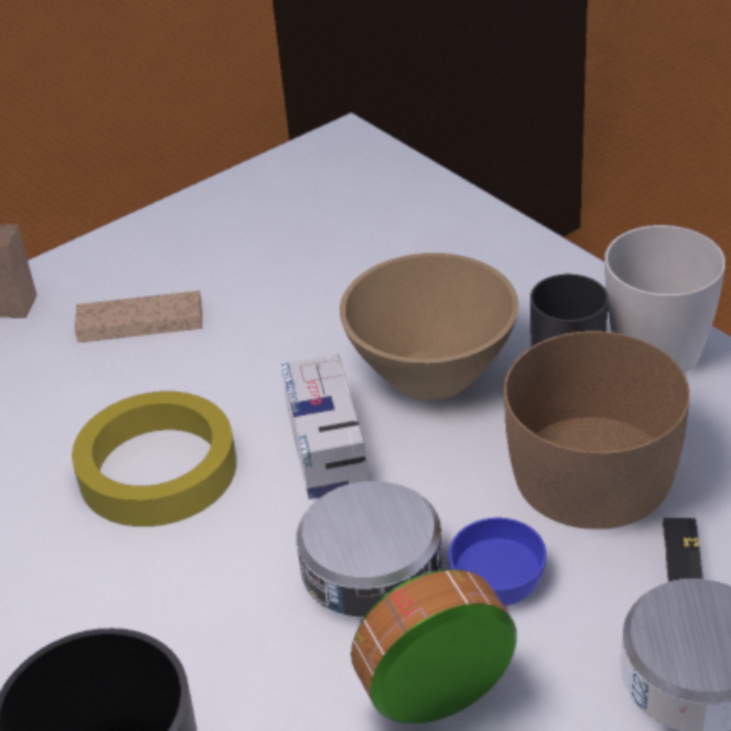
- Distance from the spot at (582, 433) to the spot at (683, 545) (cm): 11.8 cm
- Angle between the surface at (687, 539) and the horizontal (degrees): 0°
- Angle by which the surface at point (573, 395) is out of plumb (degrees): 7°
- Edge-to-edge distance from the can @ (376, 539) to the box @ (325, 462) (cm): 2.4 cm
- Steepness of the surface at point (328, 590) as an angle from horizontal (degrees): 90°
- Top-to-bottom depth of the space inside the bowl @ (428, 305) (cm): 5.8 cm
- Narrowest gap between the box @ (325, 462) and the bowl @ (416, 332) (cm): 1.1 cm
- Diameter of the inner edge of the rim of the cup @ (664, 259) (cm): 7.6 cm
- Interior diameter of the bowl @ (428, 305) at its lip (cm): 11.1 cm
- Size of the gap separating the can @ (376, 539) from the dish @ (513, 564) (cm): 0.4 cm
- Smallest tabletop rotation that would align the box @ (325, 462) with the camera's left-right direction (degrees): 79°
